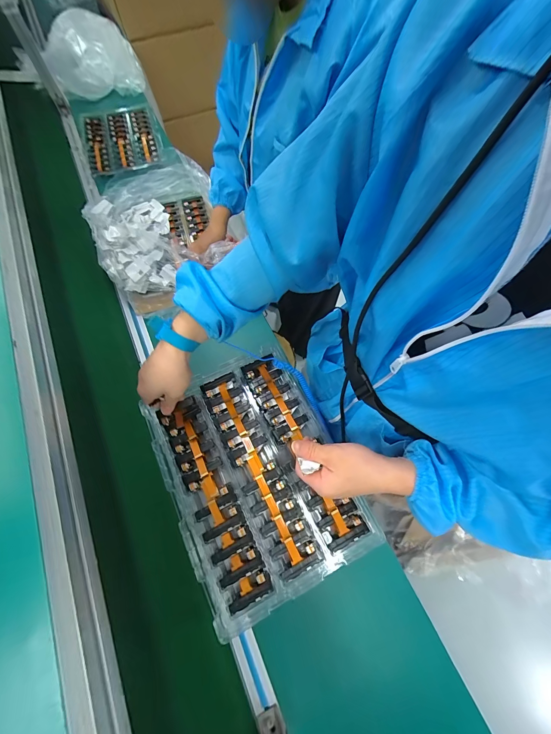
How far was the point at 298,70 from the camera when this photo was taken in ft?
1.435

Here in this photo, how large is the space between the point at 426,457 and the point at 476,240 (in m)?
0.263

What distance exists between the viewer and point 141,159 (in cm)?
105.4

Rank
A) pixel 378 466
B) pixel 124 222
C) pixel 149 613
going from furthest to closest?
pixel 124 222 → pixel 149 613 → pixel 378 466

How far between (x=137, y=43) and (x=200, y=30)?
0.437m

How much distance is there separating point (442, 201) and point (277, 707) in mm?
764

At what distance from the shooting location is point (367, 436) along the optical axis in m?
0.462

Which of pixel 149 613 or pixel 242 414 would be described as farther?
pixel 149 613

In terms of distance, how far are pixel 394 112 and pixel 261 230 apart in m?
0.198

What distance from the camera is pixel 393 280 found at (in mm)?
273

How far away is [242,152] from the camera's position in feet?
2.056

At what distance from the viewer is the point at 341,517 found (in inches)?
18.08

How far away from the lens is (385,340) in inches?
12.20

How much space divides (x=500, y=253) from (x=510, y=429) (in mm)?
146

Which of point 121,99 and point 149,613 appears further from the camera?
point 121,99

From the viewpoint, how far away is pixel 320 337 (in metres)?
0.569

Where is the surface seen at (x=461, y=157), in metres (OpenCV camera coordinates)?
(0.123, -0.139, 0.192)

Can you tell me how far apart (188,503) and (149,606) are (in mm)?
349

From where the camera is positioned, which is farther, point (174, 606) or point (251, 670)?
point (174, 606)

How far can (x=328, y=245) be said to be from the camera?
0.325 metres

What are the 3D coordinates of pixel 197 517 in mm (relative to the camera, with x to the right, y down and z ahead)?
(-123, 238, 458)

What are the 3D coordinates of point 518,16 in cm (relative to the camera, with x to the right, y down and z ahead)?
(12.7, -18.3, 15.2)

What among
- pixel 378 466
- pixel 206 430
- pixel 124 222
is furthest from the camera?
pixel 124 222
